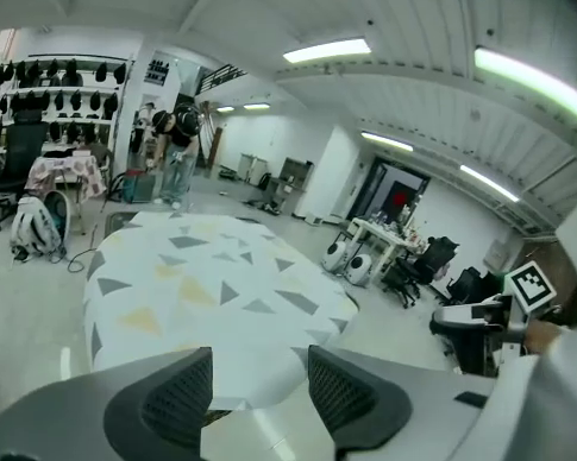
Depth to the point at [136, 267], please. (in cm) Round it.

Close to 29 centimeters.

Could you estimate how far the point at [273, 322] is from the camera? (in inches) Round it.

The depth is 13 inches.

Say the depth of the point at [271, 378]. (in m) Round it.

It's about 0.22 meters away.

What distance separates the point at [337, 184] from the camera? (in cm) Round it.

Depth: 510 centimeters.

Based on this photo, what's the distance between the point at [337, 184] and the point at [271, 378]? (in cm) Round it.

roughly 531 centimeters

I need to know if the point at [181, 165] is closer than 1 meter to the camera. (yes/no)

no

